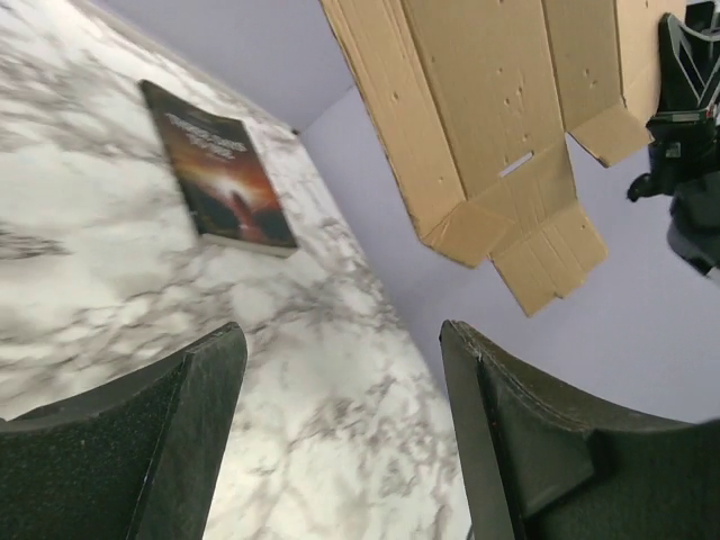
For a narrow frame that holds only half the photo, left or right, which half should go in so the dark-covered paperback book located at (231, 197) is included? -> Left
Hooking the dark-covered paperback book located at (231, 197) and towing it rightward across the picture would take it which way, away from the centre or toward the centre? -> Toward the centre
